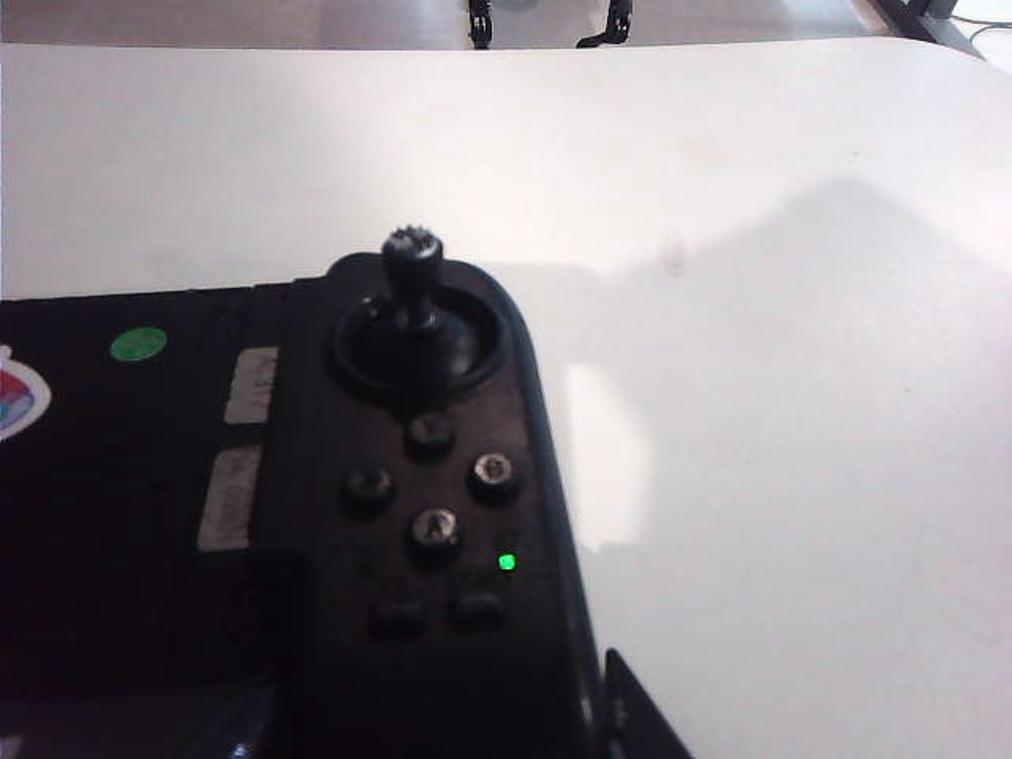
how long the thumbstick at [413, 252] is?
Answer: 1.7 centimetres
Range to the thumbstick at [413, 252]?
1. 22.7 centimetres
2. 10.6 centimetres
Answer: 2
